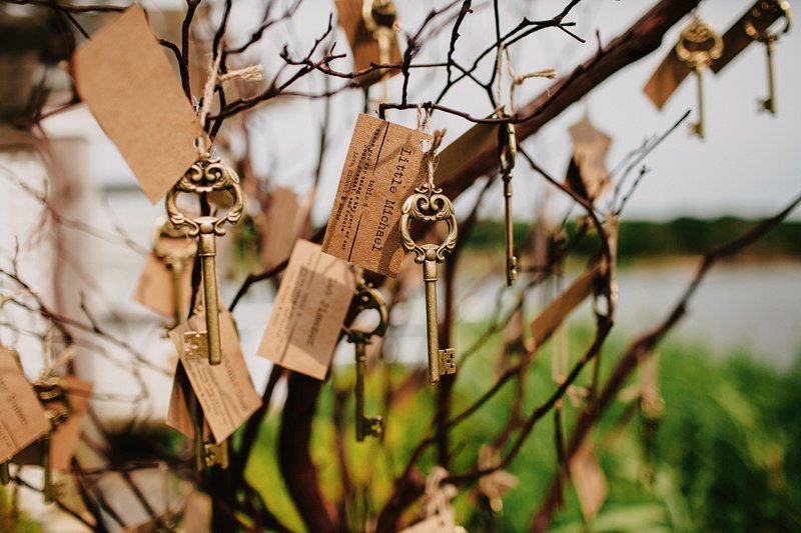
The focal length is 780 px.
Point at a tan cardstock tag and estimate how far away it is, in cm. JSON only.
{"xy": [374, 195], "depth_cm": 31.5}
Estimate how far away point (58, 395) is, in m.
0.387
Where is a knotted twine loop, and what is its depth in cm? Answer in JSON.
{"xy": [210, 93], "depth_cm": 29.8}
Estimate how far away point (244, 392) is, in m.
0.348
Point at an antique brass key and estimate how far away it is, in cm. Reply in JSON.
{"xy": [431, 258], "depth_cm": 31.4}
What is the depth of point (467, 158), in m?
0.352
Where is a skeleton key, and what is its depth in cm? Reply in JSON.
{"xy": [206, 245], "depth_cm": 30.2}
